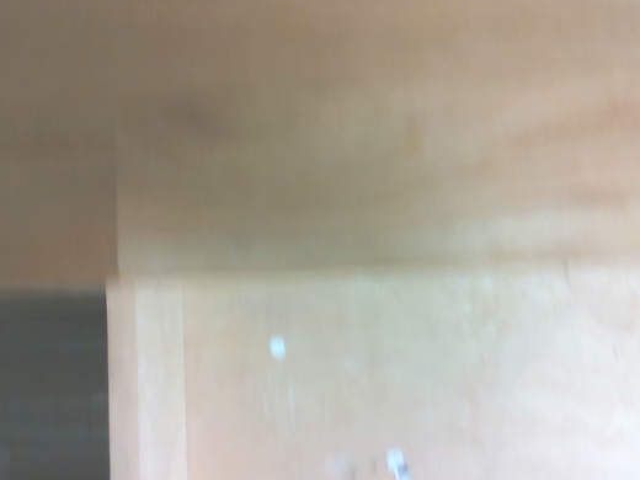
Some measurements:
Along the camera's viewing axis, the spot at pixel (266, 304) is 381mm out.
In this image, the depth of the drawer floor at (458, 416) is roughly 381mm.
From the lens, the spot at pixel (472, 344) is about 382mm away.
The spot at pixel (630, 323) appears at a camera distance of 383mm.
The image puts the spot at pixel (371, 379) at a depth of 380mm.
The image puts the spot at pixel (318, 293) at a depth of 381mm.
